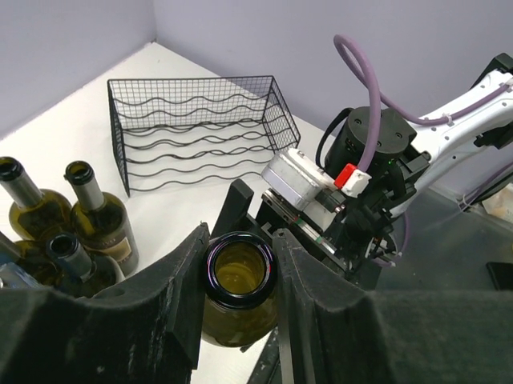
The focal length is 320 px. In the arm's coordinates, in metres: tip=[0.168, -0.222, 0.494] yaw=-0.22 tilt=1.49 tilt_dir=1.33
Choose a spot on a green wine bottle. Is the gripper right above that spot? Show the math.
Green wine bottle: pixel (40, 211)
Where the gripper would land: (198, 365)
Error right in the picture ≈ -0.230 m
Error up in the picture ≈ 0.148 m
Picture right, in the arm's axes = (cos(yaw), sin(yaw)) = (cos(-0.22), sin(-0.22)) = (0.976, -0.218)
Picture up, in the arm's axes = (-sin(yaw), cos(yaw)) = (0.218, 0.976)
Move = error right * picture right + error up * picture up = -0.230 * (0.976, -0.218) + 0.148 * (0.218, 0.976) = (-0.192, 0.195) m
Goal = tip + move = (0.168, -0.222) + (-0.192, 0.195) = (-0.024, -0.027) m
Length of the move = sqrt((-0.192)^2 + 0.195^2) = 0.274 m
Lined up (within 0.02 m)? 0.274 >= 0.02, so no
